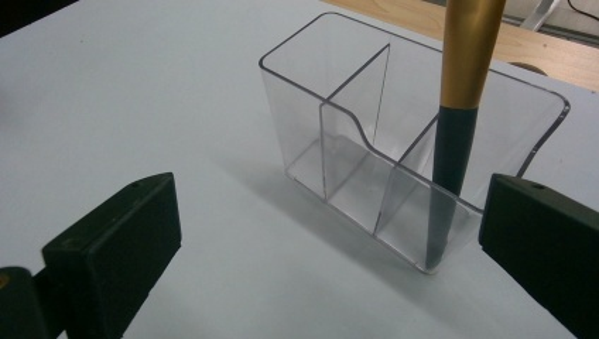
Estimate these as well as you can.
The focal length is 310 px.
Measured from the camera, the brush at [459, 106] is 5.3 inches away.
By my estimate, the spot at pixel [373, 92] is 7.2 inches from the camera.
The range offset of the spot at pixel [214, 270] beyond the spot at pixel [585, 222] is 5.4 inches.
Looking at the spot at pixel [530, 235] and the spot at pixel [322, 215], the camera sits closer to the spot at pixel [530, 235].
A straight line from the brush at [459, 106] to the spot at pixel [322, 215] would be 4.5 inches long.
The depth of the spot at pixel [588, 115] is 9.6 inches.
From the lens, the spot at pixel [317, 212] is about 8.6 inches away.
